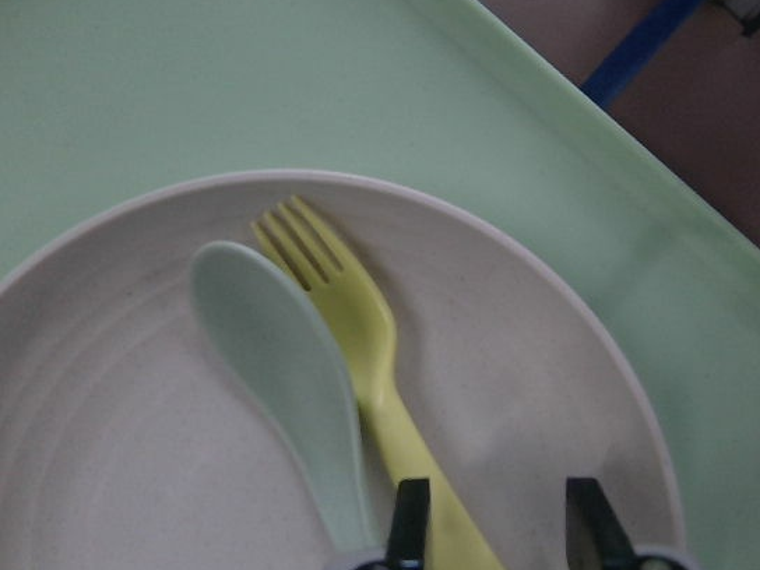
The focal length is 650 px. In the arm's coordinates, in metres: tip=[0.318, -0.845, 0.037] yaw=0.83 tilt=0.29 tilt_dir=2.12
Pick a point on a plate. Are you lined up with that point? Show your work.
Plate: pixel (154, 492)
Going straight down, the gripper lands at: (483, 500)
Offset right in the image ≈ -0.095 m
Offset up in the image ≈ 0.005 m
Image right, in the arm's axes = (cos(yaw), sin(yaw)) = (cos(0.83), sin(0.83)) = (0.675, 0.738)
Image up, in the arm's axes = (-sin(yaw), cos(yaw)) = (-0.738, 0.675)
Move = offset right × image right + offset up × image up = -0.095 × (0.675, 0.738) + 0.005 × (-0.738, 0.675) = (-0.068, -0.067) m
New position = tip + move = (0.318, -0.845) + (-0.068, -0.067) = (0.250, -0.912) m
Distance to move = √((-0.068)² + (-0.067)²) = 0.095 m
Lined up (within 0.02 m)? 0.095 ≥ 0.02, so no
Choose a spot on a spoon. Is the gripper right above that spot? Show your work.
Spoon: pixel (268, 331)
Going straight down, the gripper lands at: (483, 500)
Offset right in the image ≈ -0.060 m
Offset up in the image ≈ 0.048 m
Image right, in the arm's axes = (cos(yaw), sin(yaw)) = (cos(0.83), sin(0.83)) = (0.675, 0.738)
Image up, in the arm's axes = (-sin(yaw), cos(yaw)) = (-0.738, 0.675)
Move = offset right × image right + offset up × image up = -0.060 × (0.675, 0.738) + 0.048 × (-0.738, 0.675) = (-0.076, -0.012) m
New position = tip + move = (0.318, -0.845) + (-0.076, -0.012) = (0.242, -0.857) m
Distance to move = √((-0.076)² + (-0.012)²) = 0.077 m
Lined up (within 0.02 m)? 0.077 ≥ 0.02, so no
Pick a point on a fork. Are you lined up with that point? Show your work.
Fork: pixel (294, 235)
Going straight down, the gripper lands at: (483, 500)
Offset right in the image ≈ -0.054 m
Offset up in the image ≈ 0.075 m
Image right, in the arm's axes = (cos(yaw), sin(yaw)) = (cos(0.83), sin(0.83)) = (0.675, 0.738)
Image up, in the arm's axes = (-sin(yaw), cos(yaw)) = (-0.738, 0.675)
Move = offset right × image right + offset up × image up = -0.054 × (0.675, 0.738) + 0.075 × (-0.738, 0.675) = (-0.092, 0.011) m
New position = tip + move = (0.318, -0.845) + (-0.092, 0.011) = (0.226, -0.834) m
Distance to move = √((-0.092)² + 0.011²) = 0.093 m
Lined up (within 0.02 m)? 0.093 ≥ 0.02, so no
